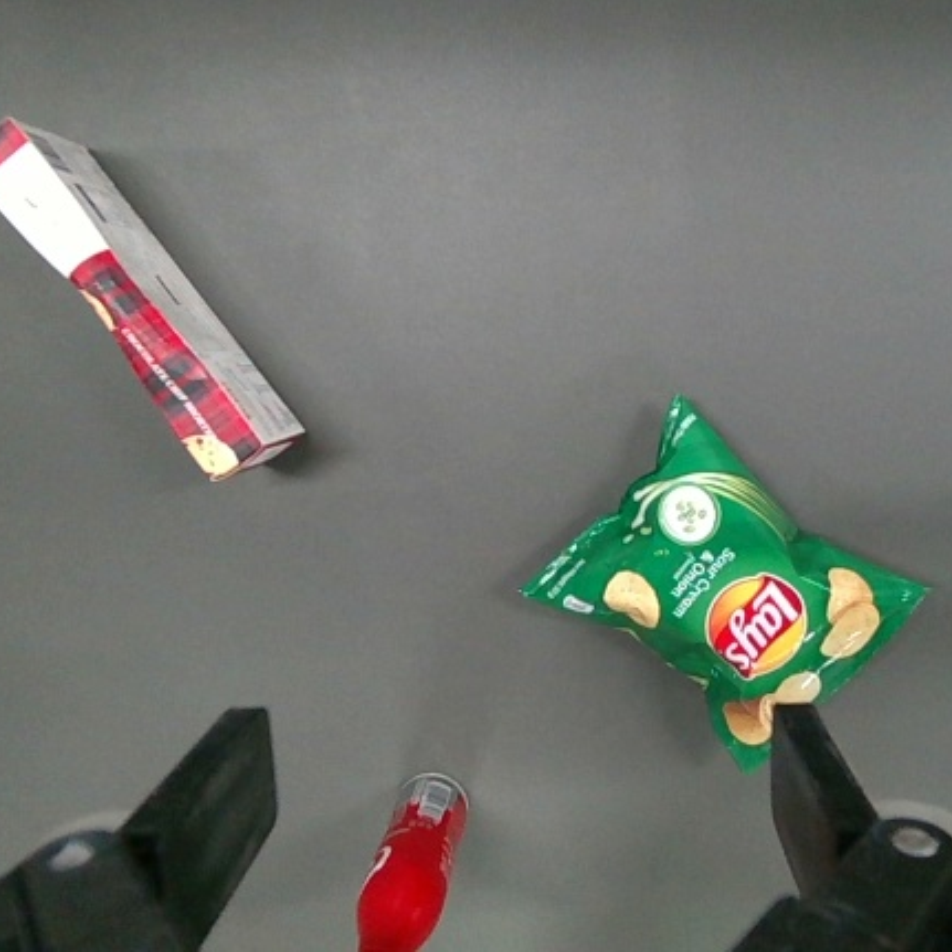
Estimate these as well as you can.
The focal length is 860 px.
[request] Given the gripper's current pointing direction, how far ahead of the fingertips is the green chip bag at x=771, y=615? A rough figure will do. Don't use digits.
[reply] thirty-four centimetres
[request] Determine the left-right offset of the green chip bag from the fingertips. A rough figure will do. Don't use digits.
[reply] right: thirteen centimetres
